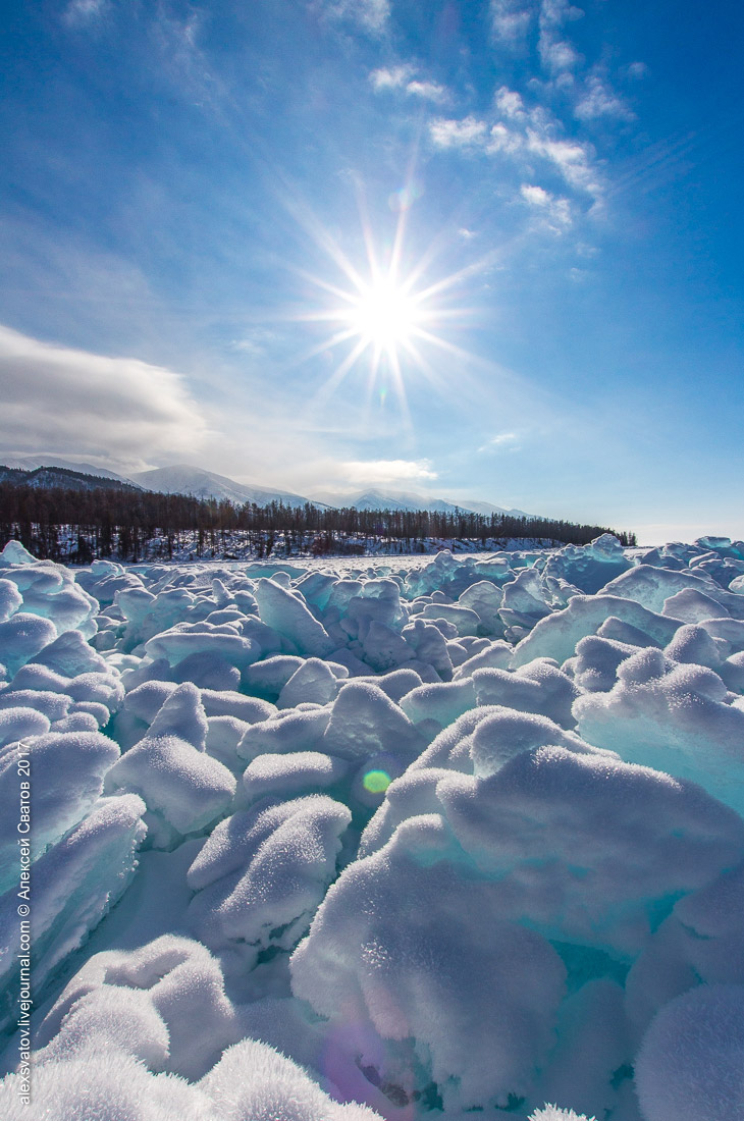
Estimate how far the frost-covered ice block located at (430, 976) lies from the spot at pixel (264, 893) in the physical scene.
A: 357 millimetres
B: 569 millimetres
A
How far is the frost-covered ice block located at (430, 976) from me, looking through this camera?
A: 1736 millimetres
B: 1030 millimetres
C: 2926 millimetres
B
Where along the depth axis is the spot at pixel (264, 893), counting from the camera?
A: 3801 millimetres
B: 1039 millimetres
C: 1987 millimetres
D: 7270 millimetres
B
What's the length of the vector from the spot at pixel (299, 777) to the spot at pixel (701, 930)?
A: 1711 millimetres
B: 827 millimetres
B
depth of the spot at pixel (701, 930)
A: 613 millimetres
B: 1733 millimetres
C: 1030 millimetres
C
Depth estimate for the spot at pixel (652, 942), please.
A: 1033 millimetres
B: 1965 millimetres
C: 3740 millimetres
D: 543 millimetres
A
depth of the spot at pixel (299, 777)
A: 639 millimetres
B: 1051 millimetres
B
